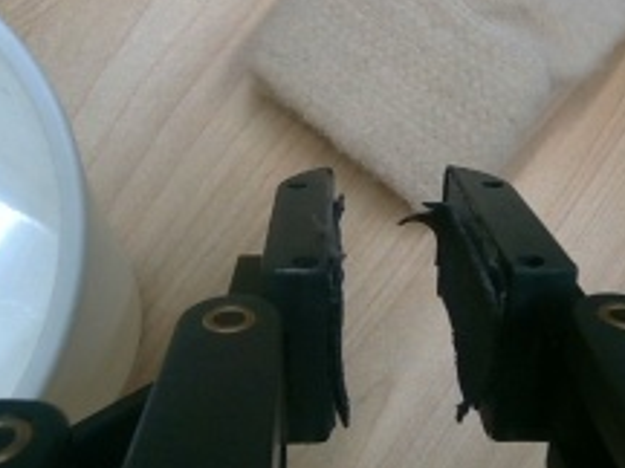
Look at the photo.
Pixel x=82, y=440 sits 3 inches from the camera.
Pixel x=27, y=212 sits 6 inches from the camera.
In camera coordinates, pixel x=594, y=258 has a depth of 7 inches.
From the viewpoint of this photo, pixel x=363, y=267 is 7 inches away.
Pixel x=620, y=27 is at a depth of 7 inches.
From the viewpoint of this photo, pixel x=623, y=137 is 7 inches away.
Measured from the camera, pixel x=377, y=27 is 7 inches away.
